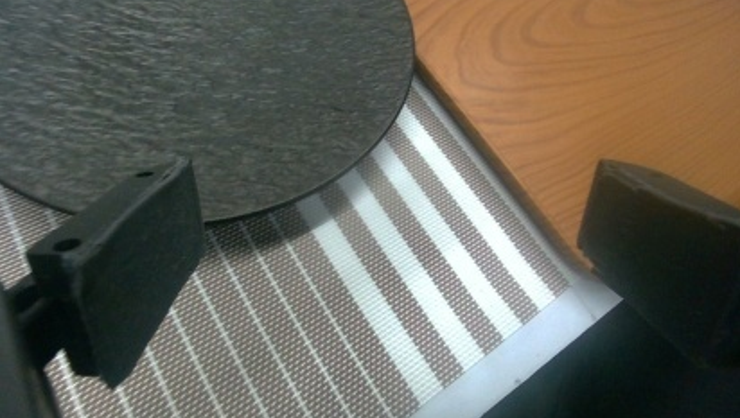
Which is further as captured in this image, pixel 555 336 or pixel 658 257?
pixel 555 336

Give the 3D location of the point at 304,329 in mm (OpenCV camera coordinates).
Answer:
(-26, 48, 153)

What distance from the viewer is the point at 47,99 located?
158 millimetres

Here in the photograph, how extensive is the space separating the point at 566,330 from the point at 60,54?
25.4 centimetres

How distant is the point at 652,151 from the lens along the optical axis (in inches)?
8.61

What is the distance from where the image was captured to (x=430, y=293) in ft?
0.552

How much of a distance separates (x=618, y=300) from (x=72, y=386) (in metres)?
0.226

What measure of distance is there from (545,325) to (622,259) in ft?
0.337

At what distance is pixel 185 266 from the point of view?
0.082m

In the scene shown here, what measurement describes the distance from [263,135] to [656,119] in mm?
224

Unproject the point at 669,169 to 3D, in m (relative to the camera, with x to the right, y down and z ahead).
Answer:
(0.165, -0.022, 0.216)

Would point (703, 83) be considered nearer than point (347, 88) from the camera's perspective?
No

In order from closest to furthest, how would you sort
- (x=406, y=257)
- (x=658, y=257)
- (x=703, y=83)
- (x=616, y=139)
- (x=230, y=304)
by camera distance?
(x=658, y=257) < (x=230, y=304) < (x=406, y=257) < (x=616, y=139) < (x=703, y=83)

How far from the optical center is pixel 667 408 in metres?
0.165

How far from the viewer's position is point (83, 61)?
0.171 m

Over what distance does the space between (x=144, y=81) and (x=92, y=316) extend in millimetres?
151

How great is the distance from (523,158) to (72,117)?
8.14 inches

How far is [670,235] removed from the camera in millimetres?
70

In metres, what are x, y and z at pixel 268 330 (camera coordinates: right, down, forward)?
(-0.040, 0.048, 0.151)

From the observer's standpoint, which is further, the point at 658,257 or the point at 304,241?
the point at 304,241

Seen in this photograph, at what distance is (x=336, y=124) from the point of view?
0.567 ft

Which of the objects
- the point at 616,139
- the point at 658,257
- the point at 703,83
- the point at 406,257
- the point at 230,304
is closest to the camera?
the point at 658,257

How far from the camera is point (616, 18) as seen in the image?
0.259m
